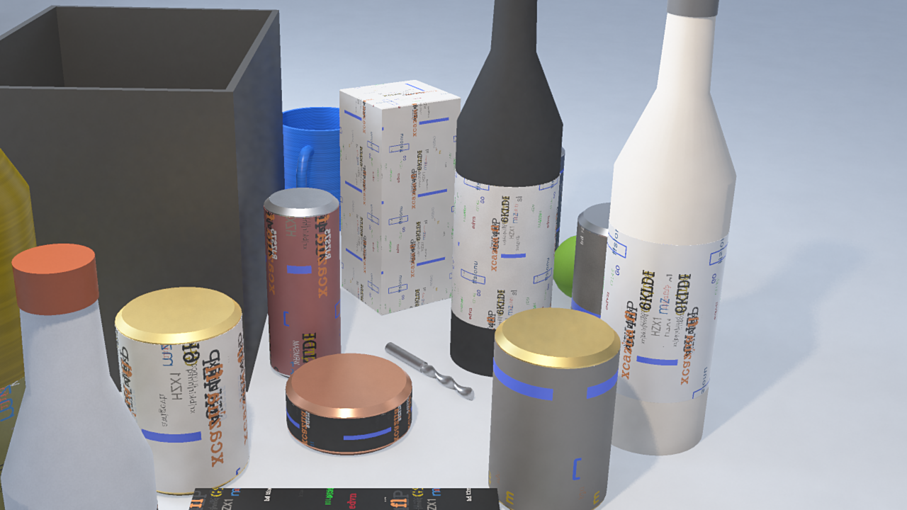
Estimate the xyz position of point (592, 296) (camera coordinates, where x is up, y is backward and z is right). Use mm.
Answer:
(-31, -828, 104)

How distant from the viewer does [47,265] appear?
1.357 ft

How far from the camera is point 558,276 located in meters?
0.937

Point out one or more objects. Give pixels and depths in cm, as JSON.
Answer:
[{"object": "can", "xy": [553, 409], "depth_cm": 62.6}]

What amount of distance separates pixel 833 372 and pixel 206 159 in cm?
49.3

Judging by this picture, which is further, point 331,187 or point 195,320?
point 331,187

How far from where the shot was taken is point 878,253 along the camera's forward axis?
3.527 ft

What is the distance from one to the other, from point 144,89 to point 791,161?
890 millimetres

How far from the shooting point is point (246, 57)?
31.65 inches

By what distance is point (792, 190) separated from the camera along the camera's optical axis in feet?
4.090

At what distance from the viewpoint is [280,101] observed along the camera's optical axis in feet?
3.280

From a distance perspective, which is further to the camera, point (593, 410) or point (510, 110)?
point (510, 110)

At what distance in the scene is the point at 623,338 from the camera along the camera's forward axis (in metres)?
0.709

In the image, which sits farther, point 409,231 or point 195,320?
point 409,231

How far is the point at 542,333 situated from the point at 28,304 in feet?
1.032

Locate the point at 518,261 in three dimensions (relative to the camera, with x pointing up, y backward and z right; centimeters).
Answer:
(-0.5, -78.7, 4.6)

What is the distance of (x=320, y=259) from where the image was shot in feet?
2.541

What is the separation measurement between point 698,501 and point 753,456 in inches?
2.81
